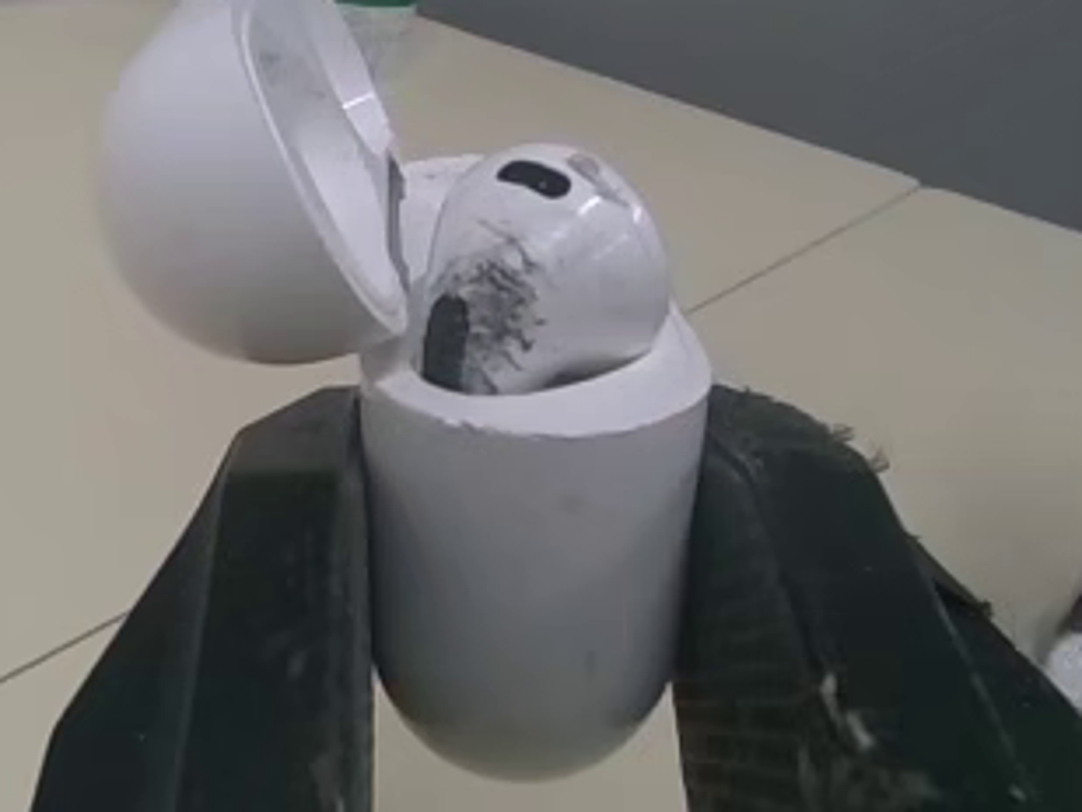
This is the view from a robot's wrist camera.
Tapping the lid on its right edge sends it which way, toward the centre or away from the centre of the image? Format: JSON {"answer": "away from the centre"}
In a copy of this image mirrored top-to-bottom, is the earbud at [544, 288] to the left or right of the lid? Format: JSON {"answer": "right"}
